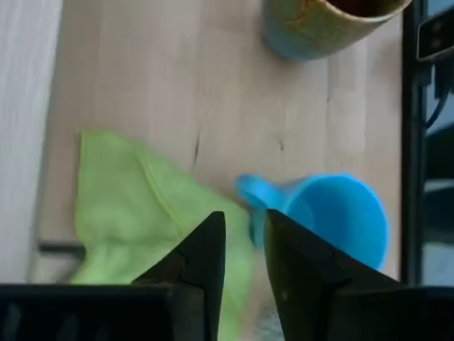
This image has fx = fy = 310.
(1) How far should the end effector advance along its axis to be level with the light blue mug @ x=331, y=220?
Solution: 145 millimetres
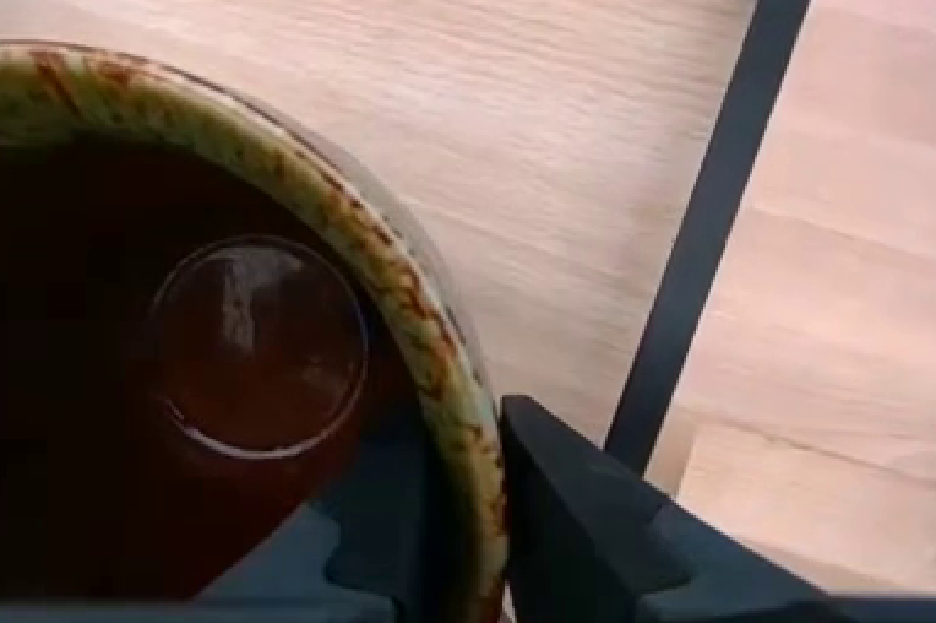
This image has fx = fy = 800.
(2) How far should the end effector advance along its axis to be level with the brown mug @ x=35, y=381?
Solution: 33 millimetres
